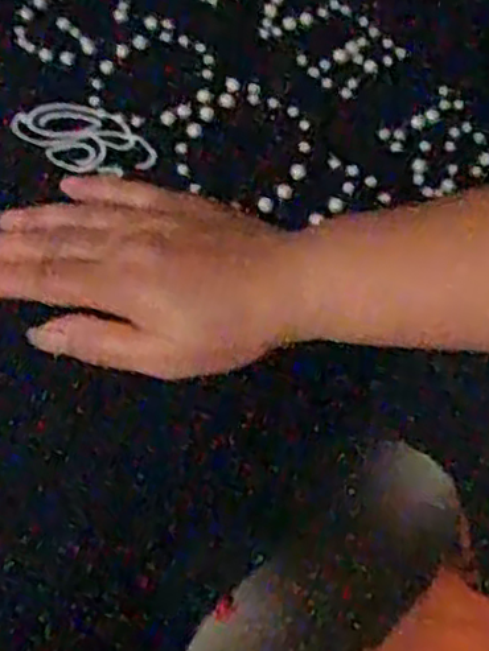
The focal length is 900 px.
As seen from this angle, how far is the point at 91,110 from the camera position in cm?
48.3

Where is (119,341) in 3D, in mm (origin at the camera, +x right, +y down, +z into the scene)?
(-57, 7, 410)

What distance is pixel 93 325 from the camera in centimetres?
41.2

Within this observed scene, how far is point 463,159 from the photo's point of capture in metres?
0.491

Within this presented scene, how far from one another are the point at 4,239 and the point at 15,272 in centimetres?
2.4

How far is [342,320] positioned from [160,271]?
0.084m

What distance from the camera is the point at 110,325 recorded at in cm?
41.0

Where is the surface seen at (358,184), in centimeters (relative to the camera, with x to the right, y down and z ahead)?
(6.0, -7.4, 46.5)

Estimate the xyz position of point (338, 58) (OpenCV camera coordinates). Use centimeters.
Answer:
(5.3, -15.0, 49.4)

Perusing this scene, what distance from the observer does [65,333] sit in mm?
413

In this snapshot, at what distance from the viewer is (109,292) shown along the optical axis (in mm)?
410

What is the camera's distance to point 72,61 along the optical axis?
50.4cm

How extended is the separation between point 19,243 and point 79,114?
92 millimetres

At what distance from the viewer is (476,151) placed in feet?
1.603

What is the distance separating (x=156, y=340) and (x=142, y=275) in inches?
1.18

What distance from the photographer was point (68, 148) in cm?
47.5

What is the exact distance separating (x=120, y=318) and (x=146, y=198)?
0.218 feet

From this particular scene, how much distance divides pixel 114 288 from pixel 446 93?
0.719ft
